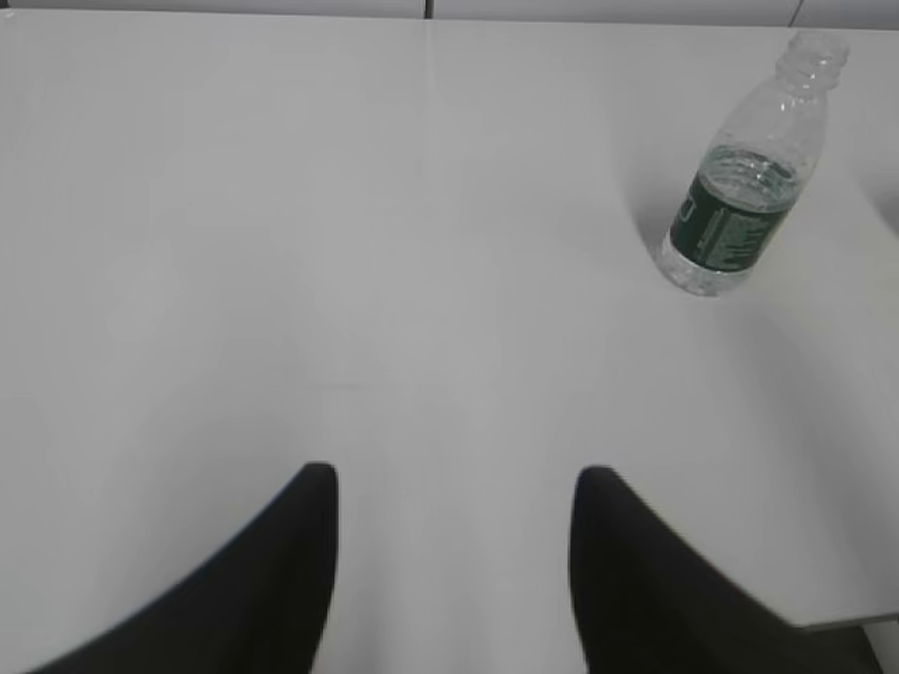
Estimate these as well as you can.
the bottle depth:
40.5 centimetres.
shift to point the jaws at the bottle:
17.4 centimetres right, then 0.7 centimetres up.
